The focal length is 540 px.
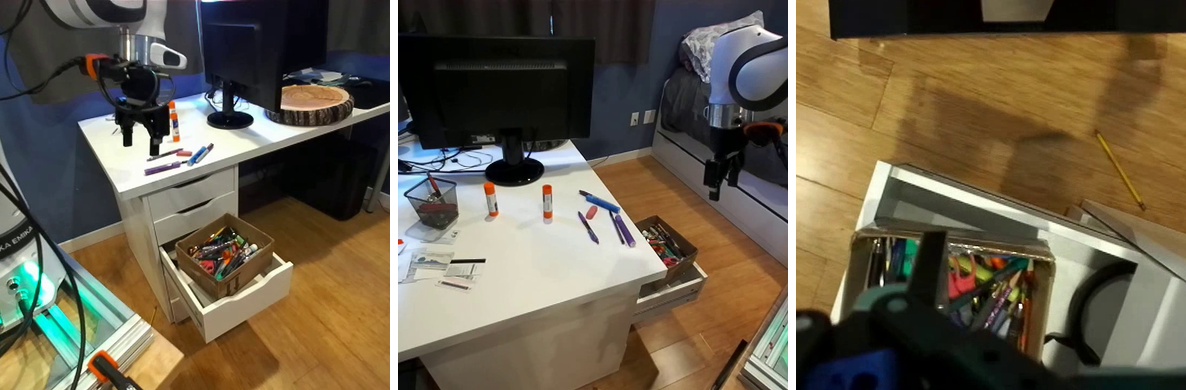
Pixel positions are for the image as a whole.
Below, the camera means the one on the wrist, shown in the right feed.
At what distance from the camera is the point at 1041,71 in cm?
104.7

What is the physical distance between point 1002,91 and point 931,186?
49.4cm

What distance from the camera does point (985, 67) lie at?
1047 millimetres

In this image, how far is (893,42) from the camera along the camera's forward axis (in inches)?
41.07

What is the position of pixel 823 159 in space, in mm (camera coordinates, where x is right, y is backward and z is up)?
(-331, -1066, 71)

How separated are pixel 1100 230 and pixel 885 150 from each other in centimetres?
52.9

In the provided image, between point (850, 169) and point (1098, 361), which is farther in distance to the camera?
point (850, 169)

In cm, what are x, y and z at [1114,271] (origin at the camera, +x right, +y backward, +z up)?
(16.1, -70.3, -10.0)

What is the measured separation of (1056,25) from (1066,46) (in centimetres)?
12.4

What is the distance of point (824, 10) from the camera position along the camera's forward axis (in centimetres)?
103.8

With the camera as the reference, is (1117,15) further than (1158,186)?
No

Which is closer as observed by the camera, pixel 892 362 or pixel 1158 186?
pixel 892 362

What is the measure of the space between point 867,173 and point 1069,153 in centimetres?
39.8

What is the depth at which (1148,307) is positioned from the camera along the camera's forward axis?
525 mm

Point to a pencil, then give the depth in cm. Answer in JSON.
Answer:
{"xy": [1120, 169], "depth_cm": 106.2}

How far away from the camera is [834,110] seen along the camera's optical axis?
1056 mm

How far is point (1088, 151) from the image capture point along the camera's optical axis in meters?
1.061

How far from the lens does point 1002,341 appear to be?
97mm
